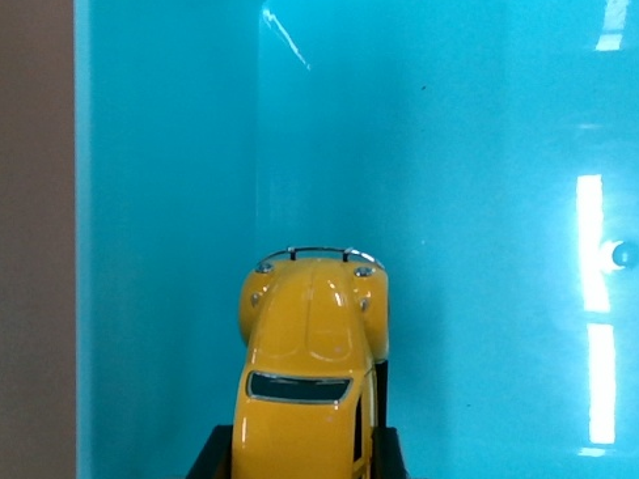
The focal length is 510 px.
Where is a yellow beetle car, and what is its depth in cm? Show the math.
Position in the image: (313, 310)
Opposite edges: (236, 407), (376, 412)
Size in pixels = √((376 - 236)² + (412 - 407)²) = 140 px
True size ≈ 4.1 cm
Distance = focal length × true size / size in pixels = 510 × 4.1 / 140 = 14.9 cm
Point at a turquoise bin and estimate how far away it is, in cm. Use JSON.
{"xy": [513, 121], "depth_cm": 19.9}
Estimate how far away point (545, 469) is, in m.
0.202
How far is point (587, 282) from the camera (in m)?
0.196
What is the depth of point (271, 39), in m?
0.216
